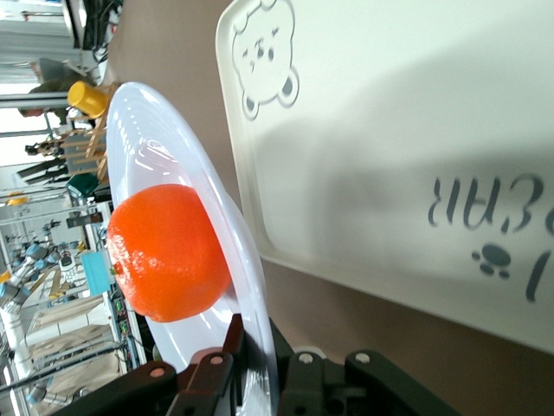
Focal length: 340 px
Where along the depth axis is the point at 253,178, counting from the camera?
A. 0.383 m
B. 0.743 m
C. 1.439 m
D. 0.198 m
A

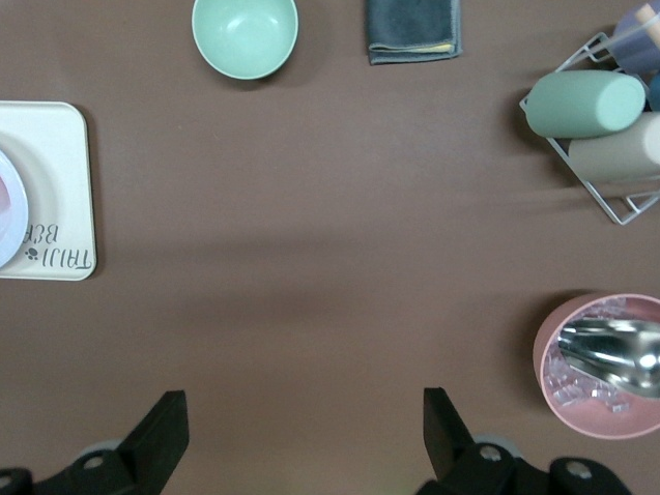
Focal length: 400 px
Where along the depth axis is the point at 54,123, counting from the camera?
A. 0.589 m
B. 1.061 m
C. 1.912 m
A

